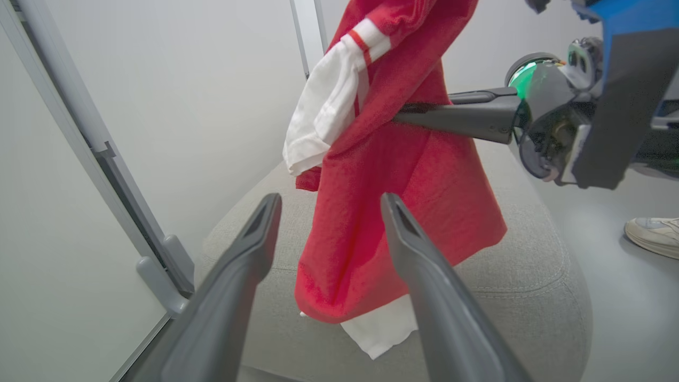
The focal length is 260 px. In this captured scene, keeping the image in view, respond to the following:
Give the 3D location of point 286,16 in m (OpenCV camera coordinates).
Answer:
(-0.250, -0.828, 1.185)

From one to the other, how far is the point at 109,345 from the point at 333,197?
667 mm

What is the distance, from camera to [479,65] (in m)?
1.054

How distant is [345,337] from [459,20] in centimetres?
33.7

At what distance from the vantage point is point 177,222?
0.682 metres

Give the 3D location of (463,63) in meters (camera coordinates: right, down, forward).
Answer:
(0.519, -0.537, 1.062)

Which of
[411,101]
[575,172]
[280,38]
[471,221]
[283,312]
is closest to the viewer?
[575,172]

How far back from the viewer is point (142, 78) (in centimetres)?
58.1

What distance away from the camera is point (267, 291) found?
35.2cm

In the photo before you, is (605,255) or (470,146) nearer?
(470,146)

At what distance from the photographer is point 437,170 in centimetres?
17.7

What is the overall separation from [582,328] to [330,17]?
1.361 metres

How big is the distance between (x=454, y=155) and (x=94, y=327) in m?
0.712

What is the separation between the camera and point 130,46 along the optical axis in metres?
0.549

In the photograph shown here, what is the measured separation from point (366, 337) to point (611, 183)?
0.855 feet

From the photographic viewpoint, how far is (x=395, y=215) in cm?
8.8

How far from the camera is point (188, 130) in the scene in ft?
2.317

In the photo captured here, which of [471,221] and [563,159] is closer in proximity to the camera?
[563,159]

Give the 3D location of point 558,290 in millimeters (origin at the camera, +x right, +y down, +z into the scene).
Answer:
(221, 101, 256)

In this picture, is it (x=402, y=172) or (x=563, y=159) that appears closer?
(x=563, y=159)

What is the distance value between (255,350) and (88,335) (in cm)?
36.6

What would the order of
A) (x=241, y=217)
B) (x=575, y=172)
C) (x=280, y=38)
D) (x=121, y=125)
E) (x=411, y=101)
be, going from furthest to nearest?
(x=280, y=38) → (x=121, y=125) → (x=241, y=217) → (x=411, y=101) → (x=575, y=172)

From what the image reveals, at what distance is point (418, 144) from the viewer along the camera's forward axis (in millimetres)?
178
